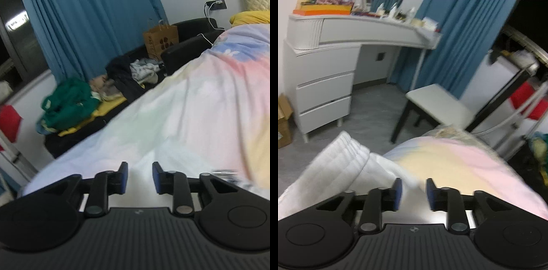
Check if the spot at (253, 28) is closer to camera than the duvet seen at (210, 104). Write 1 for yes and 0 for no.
0
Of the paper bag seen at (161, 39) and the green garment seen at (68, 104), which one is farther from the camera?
paper bag
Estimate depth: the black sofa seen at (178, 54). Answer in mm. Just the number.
727
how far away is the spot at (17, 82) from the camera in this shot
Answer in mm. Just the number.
1190
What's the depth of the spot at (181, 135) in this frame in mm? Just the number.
233
